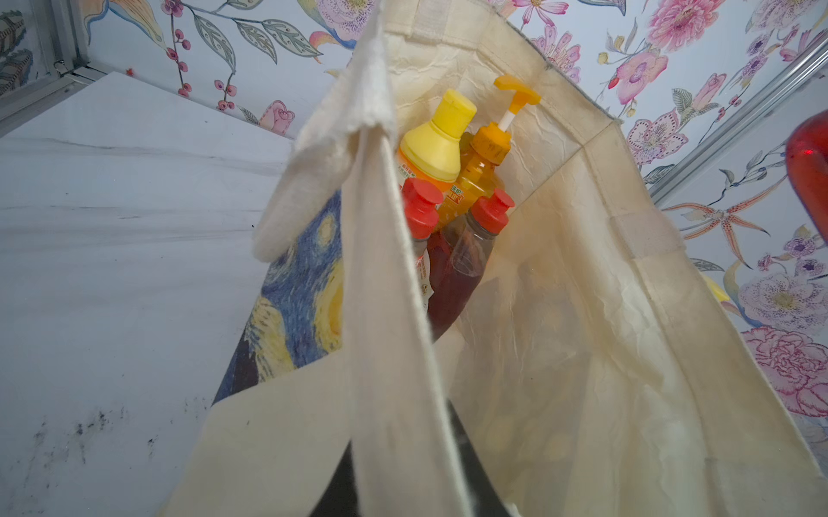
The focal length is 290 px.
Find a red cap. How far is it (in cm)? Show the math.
Location: (490, 209)
Edges: (480, 225), (507, 194)
Size in pixels = √((507 - 480)² + (225 - 194)²) = 41 px
True size ≈ 3.0 cm
Depth = focal length × true size / size in pixels = 290 × 3.0 / 41 = 21.2 cm
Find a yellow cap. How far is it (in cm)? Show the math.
Location: (455, 112)
Edges: (439, 104), (468, 123)
Size in pixels = √((468 - 439)² + (123 - 104)²) = 35 px
True size ≈ 2.5 cm
Depth = focal length × true size / size in pixels = 290 × 2.5 / 35 = 20.7 cm
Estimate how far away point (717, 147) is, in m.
0.699
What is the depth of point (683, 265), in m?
0.177
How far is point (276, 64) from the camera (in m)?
0.474
